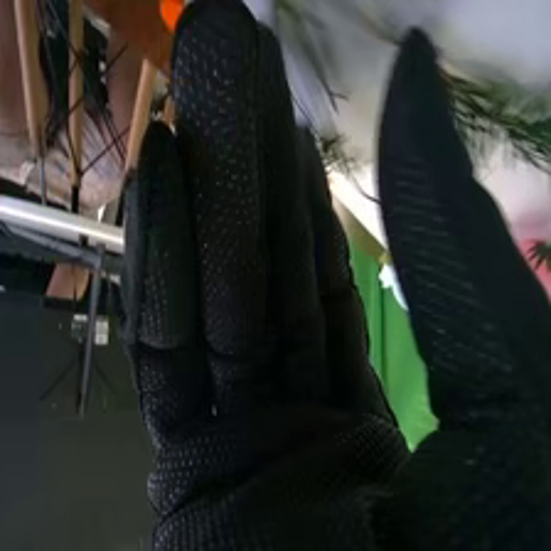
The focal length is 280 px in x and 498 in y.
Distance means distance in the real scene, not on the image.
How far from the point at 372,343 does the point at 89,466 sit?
3.862 feet

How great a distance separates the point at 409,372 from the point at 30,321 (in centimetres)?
135.1

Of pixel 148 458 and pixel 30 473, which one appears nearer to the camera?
pixel 30 473

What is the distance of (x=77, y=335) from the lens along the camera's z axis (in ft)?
2.097

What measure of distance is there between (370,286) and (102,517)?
1203mm

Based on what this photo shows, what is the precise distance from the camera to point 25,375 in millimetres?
583

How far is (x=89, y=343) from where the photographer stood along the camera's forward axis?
2.042 ft

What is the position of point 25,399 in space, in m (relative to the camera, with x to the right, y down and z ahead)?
(-0.530, 0.149, 0.579)

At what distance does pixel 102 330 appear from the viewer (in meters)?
0.689

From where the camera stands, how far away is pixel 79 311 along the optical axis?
0.649 meters

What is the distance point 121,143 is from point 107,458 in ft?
1.583

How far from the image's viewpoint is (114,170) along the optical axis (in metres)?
0.828

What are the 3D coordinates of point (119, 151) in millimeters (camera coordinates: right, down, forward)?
(-466, -202, 809)

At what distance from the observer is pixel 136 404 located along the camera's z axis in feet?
2.366

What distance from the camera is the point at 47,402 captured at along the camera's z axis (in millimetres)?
600

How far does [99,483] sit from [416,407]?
3.983 feet

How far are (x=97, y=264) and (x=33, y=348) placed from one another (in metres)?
0.169

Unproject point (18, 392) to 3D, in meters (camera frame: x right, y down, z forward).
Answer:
(-0.540, 0.139, 0.573)

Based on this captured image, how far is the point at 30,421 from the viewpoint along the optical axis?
22.80 inches
